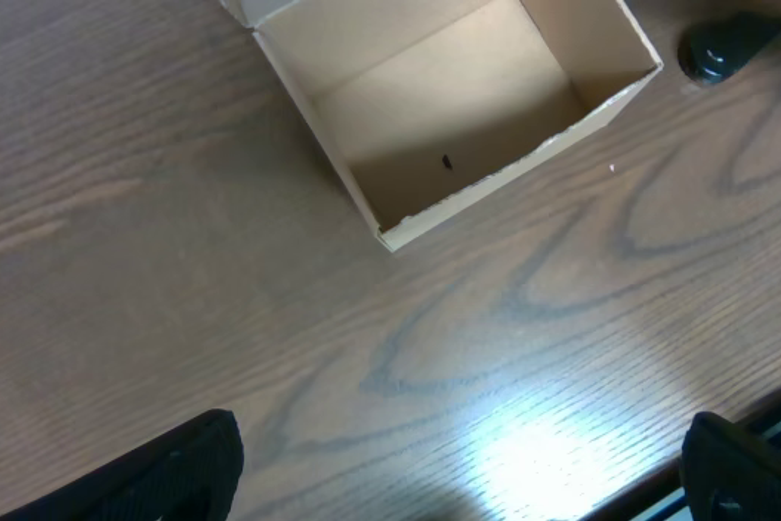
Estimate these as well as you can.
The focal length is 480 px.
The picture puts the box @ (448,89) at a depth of 0.369 m.
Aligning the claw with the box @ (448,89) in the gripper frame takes 0.006 m to the left and 0.032 m up.
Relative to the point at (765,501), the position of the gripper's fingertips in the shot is higher.
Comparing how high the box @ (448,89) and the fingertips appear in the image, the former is higher.
